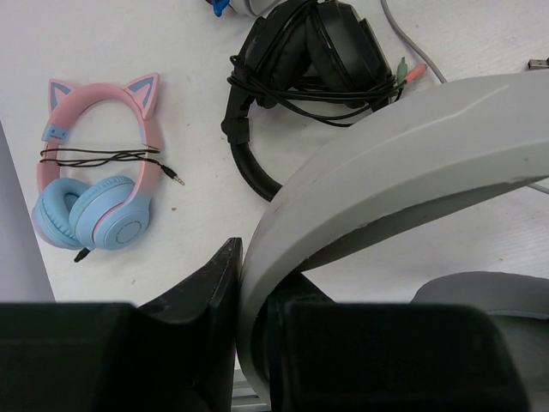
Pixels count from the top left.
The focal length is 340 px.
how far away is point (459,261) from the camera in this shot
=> 0.309 m
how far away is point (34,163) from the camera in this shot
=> 0.481 m
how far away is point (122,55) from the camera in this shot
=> 0.411 m
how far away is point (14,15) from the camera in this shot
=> 0.463 m
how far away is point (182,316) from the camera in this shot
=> 0.068 m
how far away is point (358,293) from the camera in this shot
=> 0.345 m
